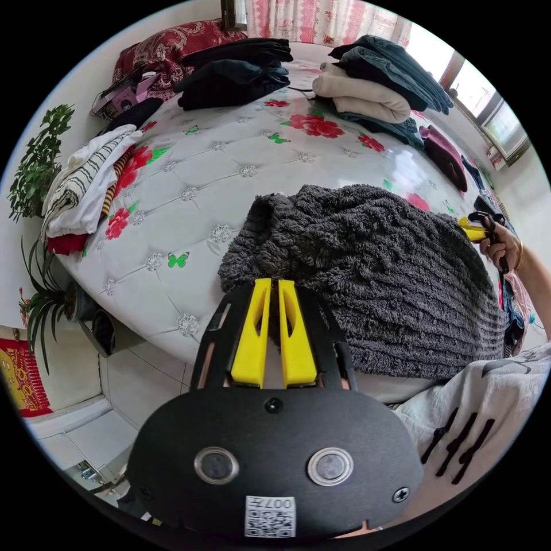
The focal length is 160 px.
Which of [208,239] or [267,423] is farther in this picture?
[208,239]

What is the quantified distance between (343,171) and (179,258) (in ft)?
1.23

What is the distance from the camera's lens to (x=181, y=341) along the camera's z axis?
21.6cm

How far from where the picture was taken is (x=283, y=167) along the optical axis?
0.29 meters

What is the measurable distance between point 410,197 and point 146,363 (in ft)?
5.84

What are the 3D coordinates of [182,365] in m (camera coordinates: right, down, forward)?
(-0.712, 0.648, 0.999)

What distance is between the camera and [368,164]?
30.7 cm

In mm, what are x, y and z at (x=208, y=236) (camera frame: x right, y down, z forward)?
(-115, -73, 251)

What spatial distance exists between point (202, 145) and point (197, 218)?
238 mm

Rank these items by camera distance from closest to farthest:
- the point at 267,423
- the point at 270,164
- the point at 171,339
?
1. the point at 267,423
2. the point at 171,339
3. the point at 270,164

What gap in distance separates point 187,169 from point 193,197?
99 millimetres

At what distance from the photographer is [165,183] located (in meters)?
0.27

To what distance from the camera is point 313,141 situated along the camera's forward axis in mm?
314

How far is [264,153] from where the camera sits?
29.5 cm

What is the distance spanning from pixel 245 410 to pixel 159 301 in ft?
0.83

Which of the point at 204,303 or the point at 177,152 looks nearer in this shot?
the point at 204,303

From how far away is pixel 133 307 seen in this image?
21.9 cm

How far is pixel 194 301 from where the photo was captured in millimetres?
224

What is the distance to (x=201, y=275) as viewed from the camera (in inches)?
9.22

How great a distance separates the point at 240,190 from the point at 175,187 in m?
0.15

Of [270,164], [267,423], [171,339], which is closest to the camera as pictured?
[267,423]

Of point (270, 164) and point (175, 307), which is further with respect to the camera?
point (270, 164)

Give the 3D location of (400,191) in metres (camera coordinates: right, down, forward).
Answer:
(0.309, -0.217, 0.295)
